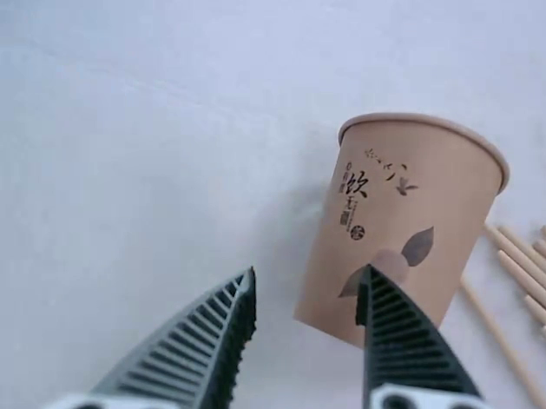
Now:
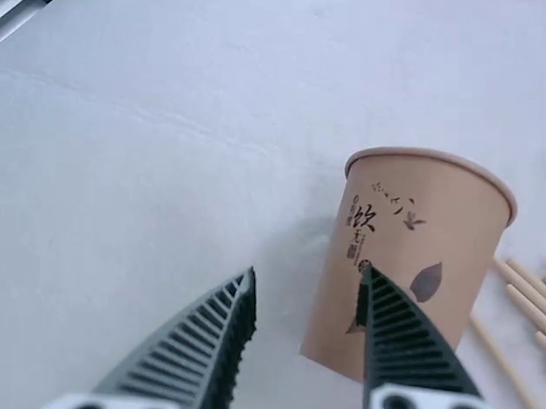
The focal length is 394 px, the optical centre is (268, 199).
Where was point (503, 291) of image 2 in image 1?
[493, 256]
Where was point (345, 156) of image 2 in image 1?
[339, 123]
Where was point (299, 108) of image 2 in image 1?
[292, 76]
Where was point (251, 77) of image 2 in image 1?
[243, 44]
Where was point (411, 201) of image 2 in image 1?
[404, 166]
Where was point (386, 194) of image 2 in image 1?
[379, 161]
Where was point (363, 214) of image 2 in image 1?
[355, 180]
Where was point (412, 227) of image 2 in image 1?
[405, 193]
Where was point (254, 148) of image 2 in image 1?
[247, 117]
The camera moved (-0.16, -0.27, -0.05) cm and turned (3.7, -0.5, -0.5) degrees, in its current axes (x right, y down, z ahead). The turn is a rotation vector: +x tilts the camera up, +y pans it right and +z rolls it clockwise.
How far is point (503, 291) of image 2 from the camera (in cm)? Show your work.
In image 1: (493, 256)
Lens distortion: small
Without the rotation = (493, 256) rotated by (-3.7, 0.5, 0.5) degrees = (500, 285)
Parallax in y = 285 - 291 = -6 px, too small to triangulate
Depth ≈ 17.1 cm
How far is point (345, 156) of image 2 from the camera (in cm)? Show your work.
In image 1: (339, 123)
Lens distortion: small
Without the rotation = (339, 123) rotated by (-3.7, 0.5, 0.5) degrees = (342, 150)
Parallax in y = 150 - 156 = -6 px, too small to triangulate
Depth ≈ 21.1 cm
